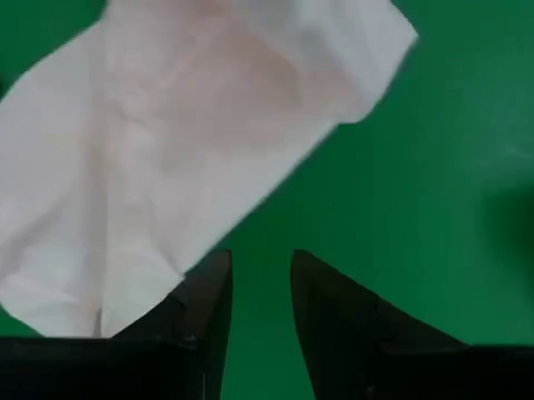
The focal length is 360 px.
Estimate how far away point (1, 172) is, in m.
0.17
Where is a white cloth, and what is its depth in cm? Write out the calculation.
Location: (150, 131)
Endpoints: (81, 35), (244, 214)
Size in pixels = √((244 - 81)² + (214 - 35)²) = 242 px
Physical size ≈ 11.8 cm
Depth = focal length · physical size / size in pixels = 360 · 11.8 / 242 = 17.6 cm
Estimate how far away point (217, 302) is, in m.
0.07
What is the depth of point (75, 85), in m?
0.17
